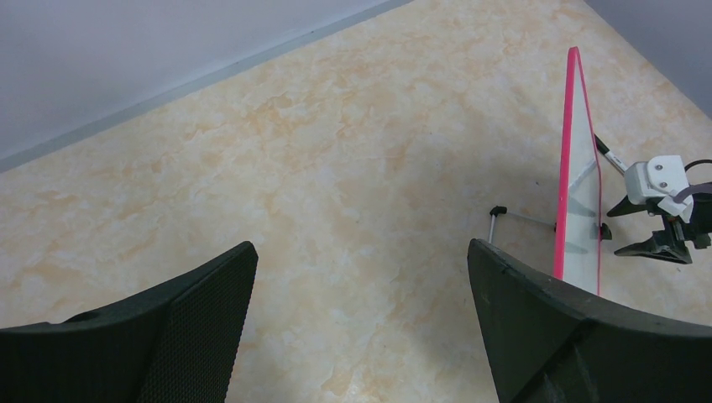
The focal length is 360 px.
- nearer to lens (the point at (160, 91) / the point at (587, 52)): the point at (160, 91)
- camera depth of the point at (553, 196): 0.551 meters
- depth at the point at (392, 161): 0.544 meters
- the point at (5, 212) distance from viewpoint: 0.458 meters
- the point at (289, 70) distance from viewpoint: 0.584 meters
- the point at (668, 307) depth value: 0.506 meters
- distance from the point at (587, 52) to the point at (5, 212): 0.949 meters
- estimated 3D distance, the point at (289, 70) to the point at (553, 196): 0.460 meters
